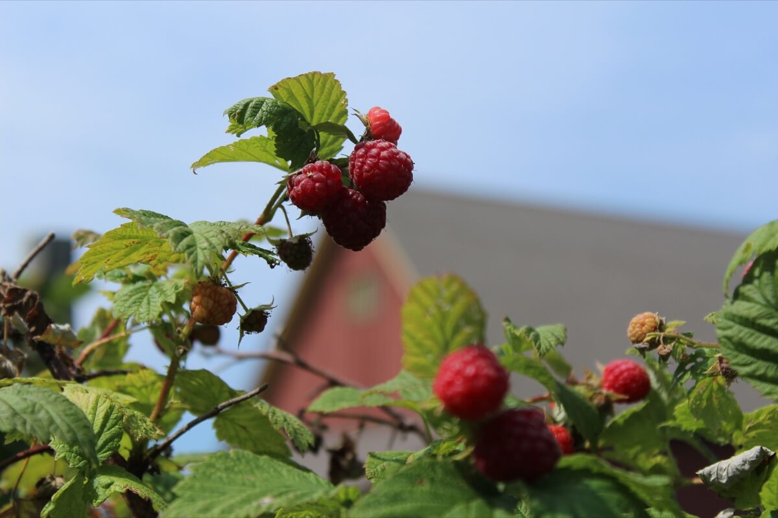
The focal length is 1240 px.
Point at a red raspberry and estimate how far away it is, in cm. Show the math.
Pixel: (516, 447)
Opposite edges: (474, 449), (559, 444)
Apparent size = √((559 − 474)² + (449 − 444)²) = 85 px
Physical size ≈ 2.2 cm
Distance from the camera = focal length × physical size / apparent size = 1240 × 2.2 / 85 = 32.1 cm
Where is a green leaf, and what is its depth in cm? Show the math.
Pixel: (193, 236)
Opposite edges: (113, 211), (261, 233)
Apparent size = √((261 − 113)² + (233 − 211)²) = 150 px
Physical size ≈ 4.3 cm
Distance from the camera = focal length × physical size / apparent size = 1240 × 4.3 / 150 = 35.5 cm
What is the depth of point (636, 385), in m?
0.46
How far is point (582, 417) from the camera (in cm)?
43.3
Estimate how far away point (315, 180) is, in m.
0.37
